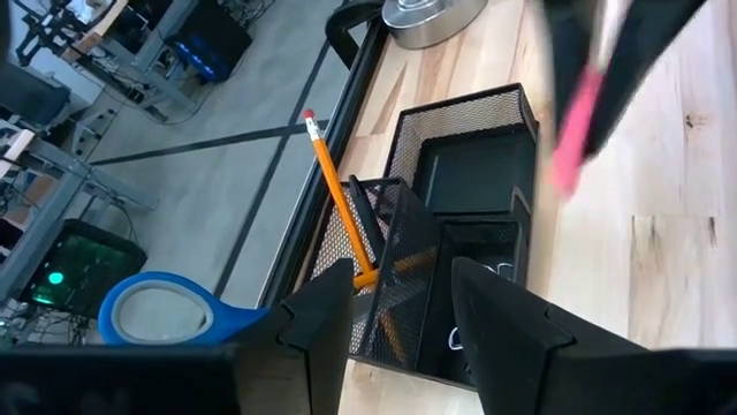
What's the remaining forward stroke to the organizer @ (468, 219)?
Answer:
The organizer @ (468, 219): 5.1 inches.
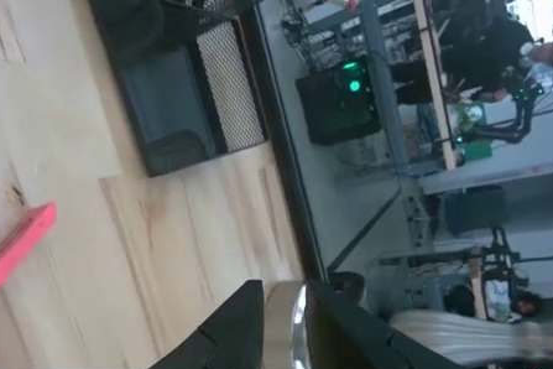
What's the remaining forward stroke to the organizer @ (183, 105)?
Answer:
The organizer @ (183, 105): 9.8 inches.
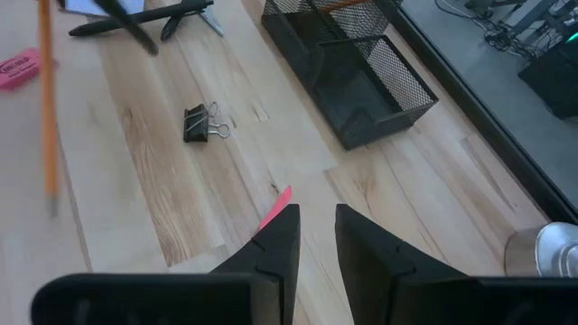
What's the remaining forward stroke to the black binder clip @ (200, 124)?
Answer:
The black binder clip @ (200, 124): 6.3 inches.
